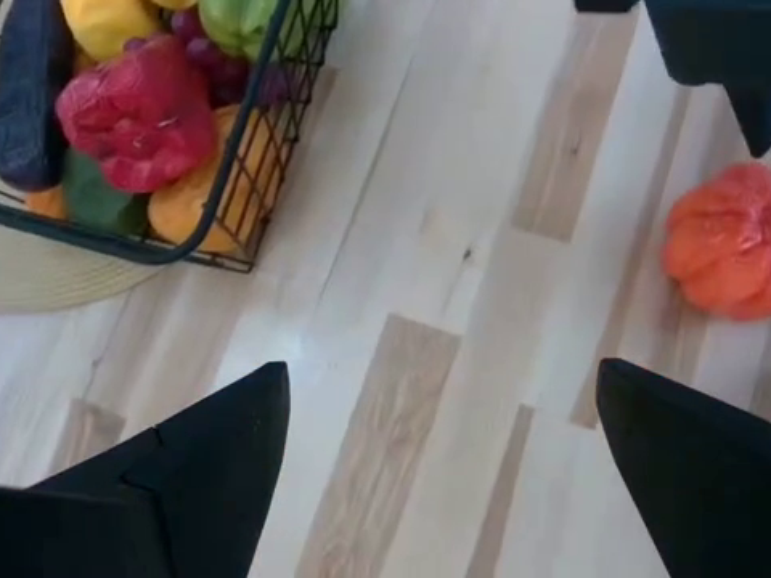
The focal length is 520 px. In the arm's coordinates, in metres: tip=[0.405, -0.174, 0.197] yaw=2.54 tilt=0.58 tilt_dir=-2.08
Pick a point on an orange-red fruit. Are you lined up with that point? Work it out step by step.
Orange-red fruit: pixel (752, 233)
Where the gripper would land: (434, 403)
Error right in the picture ≈ 0.156 m
Error up in the picture ≈ 0.079 m
Picture right, in the arm's axes = (cos(yaw), sin(yaw)) = (cos(2.54), sin(2.54)) = (-0.824, 0.566)
Picture up, in the arm's axes = (-sin(yaw), cos(yaw)) = (-0.566, -0.824)
Move = error right × picture right + error up × picture up = 0.156 × (-0.824, 0.566) + 0.079 × (-0.566, -0.824) = (-0.173, 0.023) m
Target = tip + move = (0.405, -0.174) + (-0.173, 0.023) = (0.232, -0.151) m
Distance to move = √((-0.173)² + 0.023²) = 0.175 m
Lined up (within 0.02 m)? 0.175 ≥ 0.02, so no
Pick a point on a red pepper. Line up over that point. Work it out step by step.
Red pepper: pixel (130, 106)
Where the gripper would land: (434, 403)
Error right in the picture ≈ -0.138 m
Error up in the picture ≈ 0.131 m
Picture right, in the arm's axes = (cos(yaw), sin(yaw)) = (cos(2.54), sin(2.54)) = (-0.824, 0.566)
Picture up, in the arm's axes = (-sin(yaw), cos(yaw)) = (-0.566, -0.824)
Move = error right × picture right + error up × picture up = -0.138 × (-0.824, 0.566) + 0.131 × (-0.566, -0.824) = (0.040, -0.186) m
Target = tip + move = (0.405, -0.174) + (0.040, -0.186) = (0.445, -0.360) m
Distance to move = √(0.040² + (-0.186)²) = 0.190 m
Lined up before moving (within 0.02 m)? 0.190 ≥ 0.02, so no
